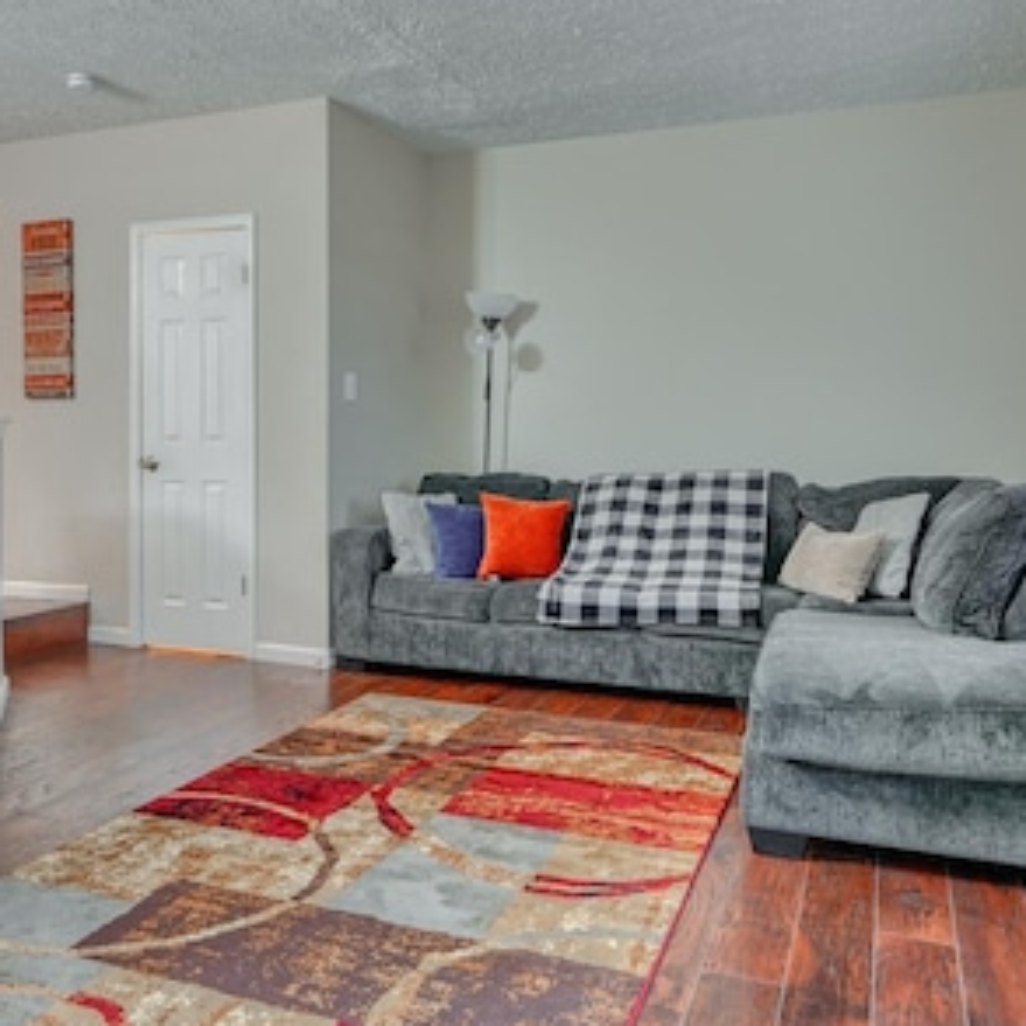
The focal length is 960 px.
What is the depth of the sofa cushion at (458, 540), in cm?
431.6
